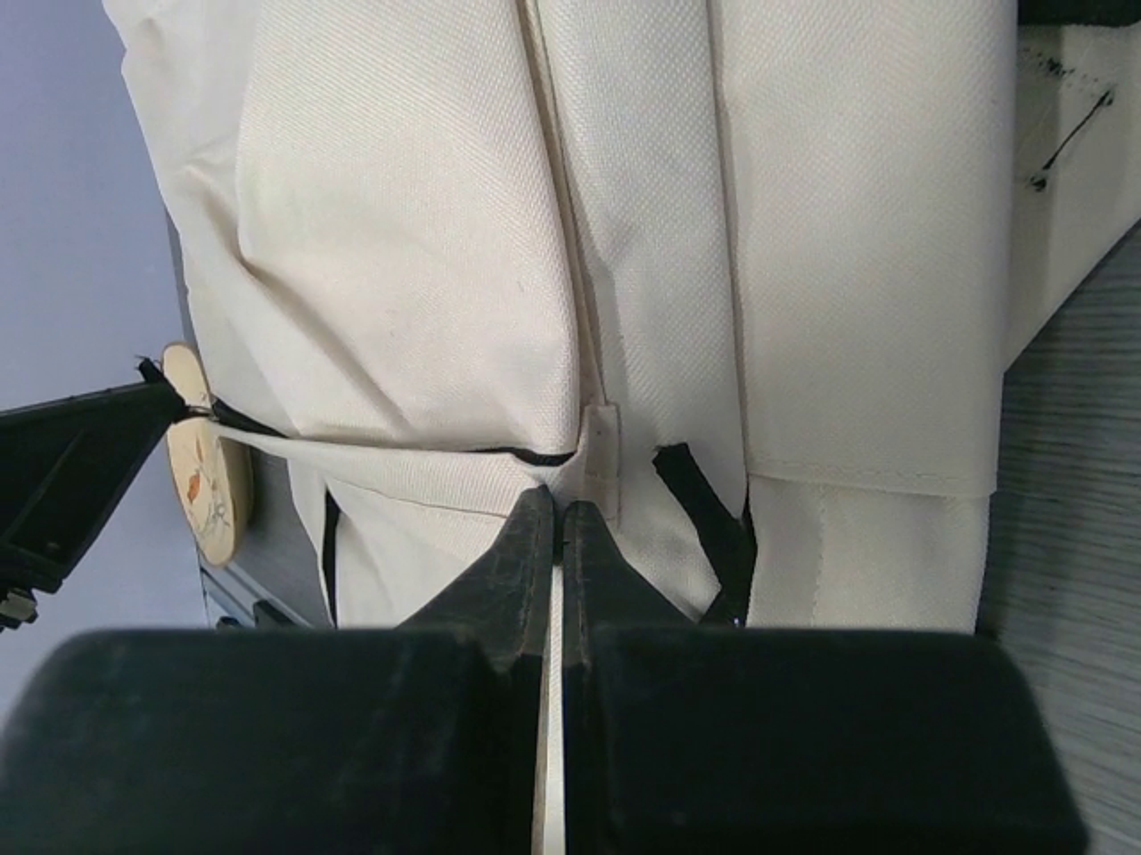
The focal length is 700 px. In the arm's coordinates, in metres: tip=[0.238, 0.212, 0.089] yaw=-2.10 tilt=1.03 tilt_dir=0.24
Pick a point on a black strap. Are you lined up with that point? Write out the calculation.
Black strap: at (706, 508)
Going straight down, the gripper lands at: (610, 497)
Gap right in the picture ≈ 0.019 m
Gap up in the picture ≈ 0.001 m
Picture right, in the arm's axes = (cos(yaw), sin(yaw)) = (cos(-2.10), sin(-2.10)) = (-0.505, -0.863)
Picture up, in the arm's axes = (-sin(yaw), cos(yaw)) = (0.863, -0.505)
Move = gap right · picture right + gap up · picture up = 0.019 · (-0.505, -0.863) + 0.001 · (0.863, -0.505) = (-0.009, -0.017) m
New position = tip + move = (0.238, 0.212) + (-0.009, -0.017) = (0.229, 0.195) m
Distance to move = √((-0.009)² + (-0.017)²) = 0.019 m
Lined up (within 0.02 m)? 0.019 < 0.02, so yes
